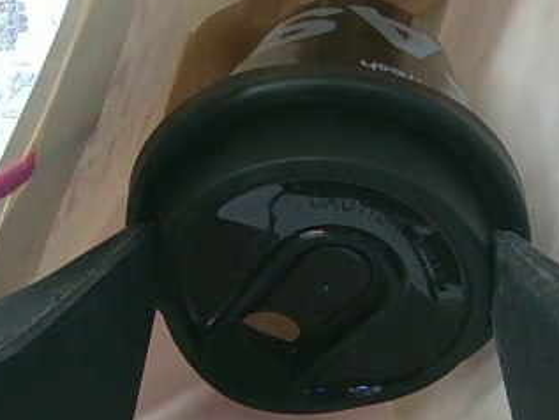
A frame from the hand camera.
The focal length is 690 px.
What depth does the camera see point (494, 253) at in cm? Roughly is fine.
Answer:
Roughly 14 cm.
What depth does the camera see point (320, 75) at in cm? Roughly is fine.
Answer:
Roughly 13 cm.
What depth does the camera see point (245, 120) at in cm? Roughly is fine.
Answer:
Roughly 14 cm.
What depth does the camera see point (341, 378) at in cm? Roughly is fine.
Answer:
Roughly 16 cm.
